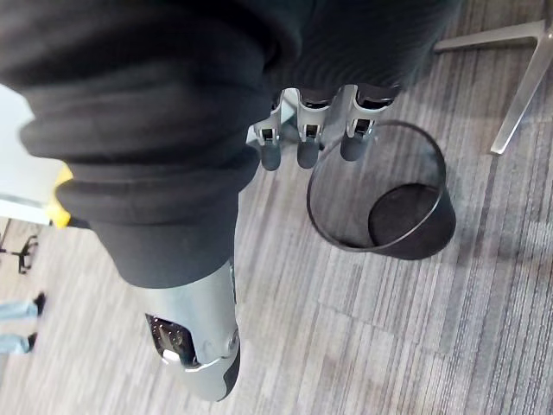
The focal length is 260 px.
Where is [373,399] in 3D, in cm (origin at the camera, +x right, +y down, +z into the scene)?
(22.1, 38.5, 54.8)

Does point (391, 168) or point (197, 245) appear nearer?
point (197, 245)

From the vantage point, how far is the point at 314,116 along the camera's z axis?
0.531 ft

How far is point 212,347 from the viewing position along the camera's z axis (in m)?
0.085

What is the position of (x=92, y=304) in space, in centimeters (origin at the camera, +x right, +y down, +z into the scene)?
(-119.2, 58.7, 174.8)

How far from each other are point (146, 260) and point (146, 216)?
0.014 meters

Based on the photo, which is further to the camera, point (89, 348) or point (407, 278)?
point (89, 348)

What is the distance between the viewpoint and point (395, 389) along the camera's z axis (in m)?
0.530

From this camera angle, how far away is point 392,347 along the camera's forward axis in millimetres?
555

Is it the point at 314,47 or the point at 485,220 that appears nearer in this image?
the point at 314,47

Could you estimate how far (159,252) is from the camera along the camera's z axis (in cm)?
6.5

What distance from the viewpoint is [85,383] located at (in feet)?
4.783

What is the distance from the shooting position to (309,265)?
73.4 centimetres

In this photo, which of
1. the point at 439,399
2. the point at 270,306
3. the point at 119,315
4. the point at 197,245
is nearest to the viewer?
the point at 197,245

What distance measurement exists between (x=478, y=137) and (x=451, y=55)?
238 millimetres

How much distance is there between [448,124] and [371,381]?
0.606m

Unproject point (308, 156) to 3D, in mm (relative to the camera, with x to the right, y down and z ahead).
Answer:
(30, -47, 200)

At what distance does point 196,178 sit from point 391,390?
65.7cm

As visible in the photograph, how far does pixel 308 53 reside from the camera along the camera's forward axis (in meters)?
0.071

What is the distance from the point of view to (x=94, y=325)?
160.5 cm

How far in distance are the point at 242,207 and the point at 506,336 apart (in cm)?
80.9

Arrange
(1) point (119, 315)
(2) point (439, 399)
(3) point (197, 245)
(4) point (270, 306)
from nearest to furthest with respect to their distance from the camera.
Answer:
(3) point (197, 245), (2) point (439, 399), (4) point (270, 306), (1) point (119, 315)

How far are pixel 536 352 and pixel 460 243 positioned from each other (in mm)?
214
